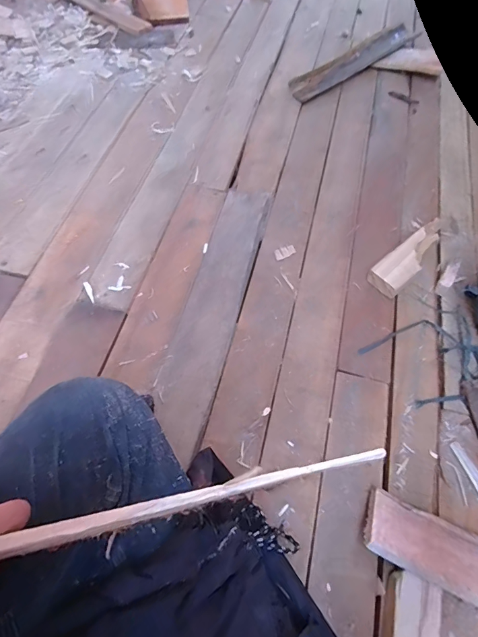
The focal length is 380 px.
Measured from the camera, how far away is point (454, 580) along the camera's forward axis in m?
0.435

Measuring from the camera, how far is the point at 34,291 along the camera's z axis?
0.671 m

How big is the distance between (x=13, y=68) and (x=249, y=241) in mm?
812

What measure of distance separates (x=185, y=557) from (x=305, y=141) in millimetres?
872

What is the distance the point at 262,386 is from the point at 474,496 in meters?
0.329

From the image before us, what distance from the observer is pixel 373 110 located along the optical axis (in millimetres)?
967

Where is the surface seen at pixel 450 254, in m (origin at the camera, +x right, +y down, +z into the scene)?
(0.412, -0.125, 0.746)

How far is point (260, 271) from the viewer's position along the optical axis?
71.3 centimetres

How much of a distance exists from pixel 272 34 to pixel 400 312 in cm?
95.8

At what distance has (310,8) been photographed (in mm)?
1192

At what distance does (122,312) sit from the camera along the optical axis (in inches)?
25.88

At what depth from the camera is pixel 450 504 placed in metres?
0.521

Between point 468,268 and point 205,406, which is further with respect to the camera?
point 468,268

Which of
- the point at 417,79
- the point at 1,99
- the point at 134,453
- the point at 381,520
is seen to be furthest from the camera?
the point at 417,79

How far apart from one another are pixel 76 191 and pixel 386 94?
81.3 centimetres

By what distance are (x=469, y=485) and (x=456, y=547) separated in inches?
3.97

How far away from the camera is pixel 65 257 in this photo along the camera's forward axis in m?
0.707

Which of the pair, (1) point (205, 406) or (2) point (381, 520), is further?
(1) point (205, 406)

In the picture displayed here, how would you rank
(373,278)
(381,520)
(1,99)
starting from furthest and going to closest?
(1,99), (373,278), (381,520)

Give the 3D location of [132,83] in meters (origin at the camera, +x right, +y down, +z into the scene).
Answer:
(-0.276, -0.606, 0.990)

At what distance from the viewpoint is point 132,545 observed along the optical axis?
0.319 m

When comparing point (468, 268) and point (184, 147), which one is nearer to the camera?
point (468, 268)

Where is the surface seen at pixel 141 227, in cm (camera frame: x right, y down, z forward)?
(-19.2, -17.9, 75.7)
